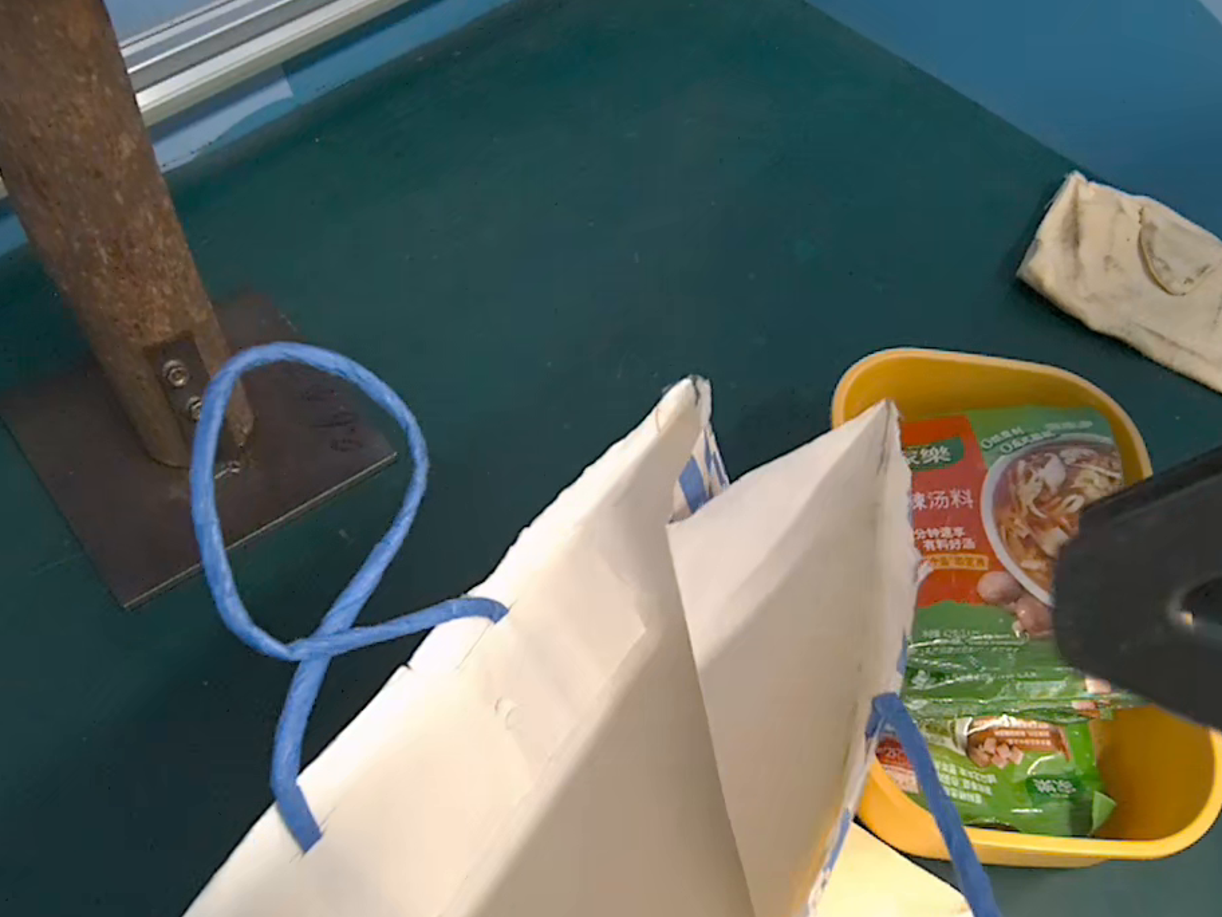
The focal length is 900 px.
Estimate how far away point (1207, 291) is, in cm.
58.9
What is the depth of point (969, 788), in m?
0.38
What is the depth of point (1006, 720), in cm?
39.4
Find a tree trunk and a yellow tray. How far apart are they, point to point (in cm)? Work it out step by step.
Tree trunk: at (15, 7), depth ≈ 26.6 cm
Yellow tray: at (1148, 817), depth ≈ 37.6 cm
Difference in the image plane ≈ 46.7 cm
Depth difference = 37.6 - 26.6 = 11.0 cm
Total distance = √(difference in the image plane² + depth difference²) = √(46.7² + 11.0²) = 48.0 cm
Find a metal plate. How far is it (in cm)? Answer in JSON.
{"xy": [318, 448], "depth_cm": 44.8}
